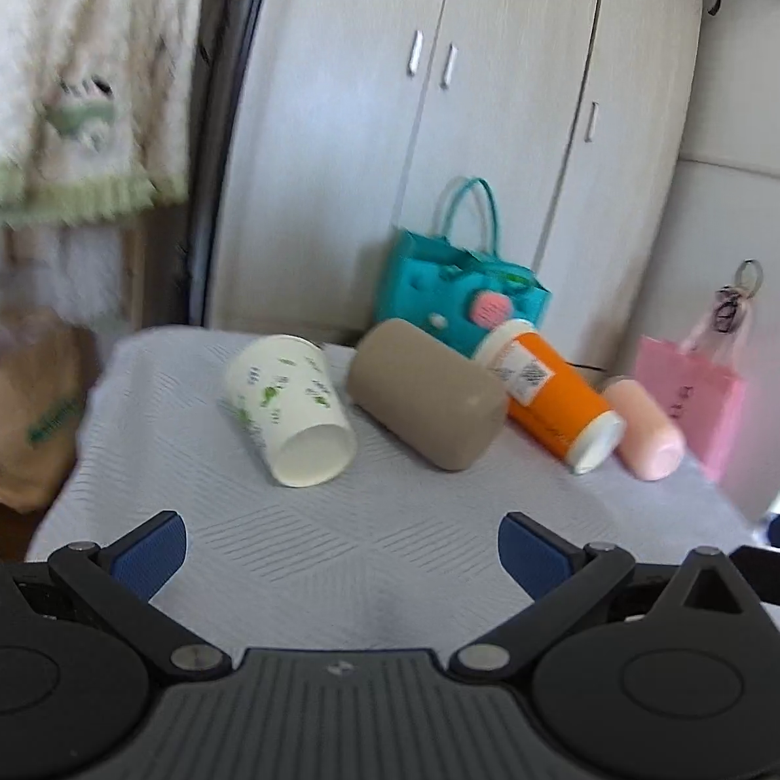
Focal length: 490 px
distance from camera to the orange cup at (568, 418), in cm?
36.3

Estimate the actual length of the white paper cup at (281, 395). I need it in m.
0.098

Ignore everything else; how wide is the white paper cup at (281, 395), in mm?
59

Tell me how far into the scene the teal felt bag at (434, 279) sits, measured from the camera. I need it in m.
0.794

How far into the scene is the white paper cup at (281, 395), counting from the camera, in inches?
11.1

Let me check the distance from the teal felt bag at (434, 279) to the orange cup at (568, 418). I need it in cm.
48.3

